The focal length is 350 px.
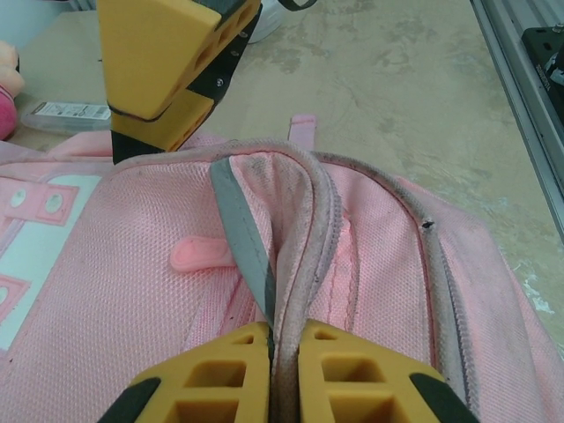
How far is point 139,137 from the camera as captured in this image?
173 mm

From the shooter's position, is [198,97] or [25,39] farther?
[25,39]

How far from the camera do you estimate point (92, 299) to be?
146mm

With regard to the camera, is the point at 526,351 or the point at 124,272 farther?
the point at 124,272

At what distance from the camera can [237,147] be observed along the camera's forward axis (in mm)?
128

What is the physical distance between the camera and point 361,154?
13.16 inches

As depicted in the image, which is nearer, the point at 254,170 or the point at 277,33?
the point at 254,170

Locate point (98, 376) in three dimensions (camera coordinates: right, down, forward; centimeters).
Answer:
(-7.0, 6.4, 13.2)

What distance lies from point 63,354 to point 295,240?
116 mm

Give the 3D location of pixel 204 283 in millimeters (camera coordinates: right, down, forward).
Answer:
(-30, 29, 141)

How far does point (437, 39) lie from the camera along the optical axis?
1.458 ft

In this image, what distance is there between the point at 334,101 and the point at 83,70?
1.262ft

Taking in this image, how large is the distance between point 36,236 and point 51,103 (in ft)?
0.970

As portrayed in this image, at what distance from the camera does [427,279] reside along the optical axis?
0.109 meters

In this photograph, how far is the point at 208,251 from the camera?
0.142m

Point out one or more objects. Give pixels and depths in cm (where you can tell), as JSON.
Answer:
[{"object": "flat clear labelled packet", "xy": [66, 115]}, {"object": "grey strip", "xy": [238, 229], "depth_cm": 11.1}]

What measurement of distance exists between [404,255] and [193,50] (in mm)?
94

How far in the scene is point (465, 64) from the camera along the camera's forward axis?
0.404 m
